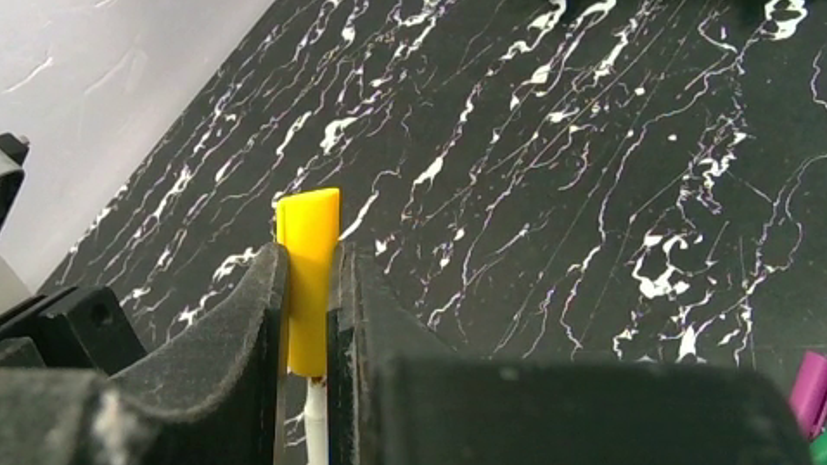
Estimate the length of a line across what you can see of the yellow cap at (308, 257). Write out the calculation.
Physical size ≈ 4.1 cm
Opposite edges: (308, 192), (308, 375)
Size in pixels = 375 - 192 = 183 px
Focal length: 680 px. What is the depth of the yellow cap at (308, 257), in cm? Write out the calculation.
Depth = focal length · physical size / size in pixels = 680 · 4.1 / 183 = 15.2 cm
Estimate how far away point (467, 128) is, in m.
0.519
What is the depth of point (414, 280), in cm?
45.8
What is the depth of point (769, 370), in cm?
31.4
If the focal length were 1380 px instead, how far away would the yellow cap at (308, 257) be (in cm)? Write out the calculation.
Depth = focal length · physical size / size in pixels = 1380 · 4.1 / 183 = 30.9 cm
